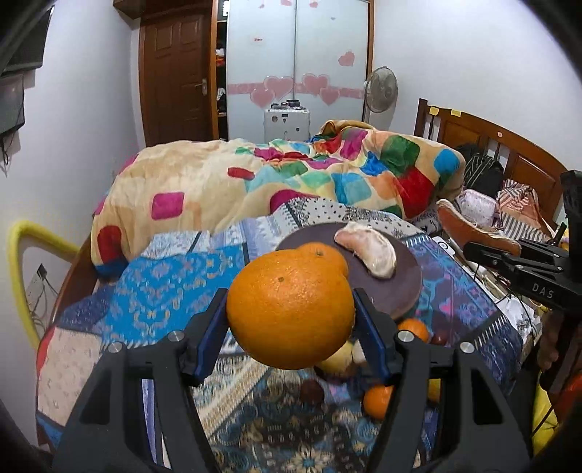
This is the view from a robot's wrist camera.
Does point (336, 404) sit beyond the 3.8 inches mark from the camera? yes
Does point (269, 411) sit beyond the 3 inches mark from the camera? yes
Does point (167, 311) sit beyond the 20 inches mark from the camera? no
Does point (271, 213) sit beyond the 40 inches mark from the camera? no
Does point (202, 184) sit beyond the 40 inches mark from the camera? no
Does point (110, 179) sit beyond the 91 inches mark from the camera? no
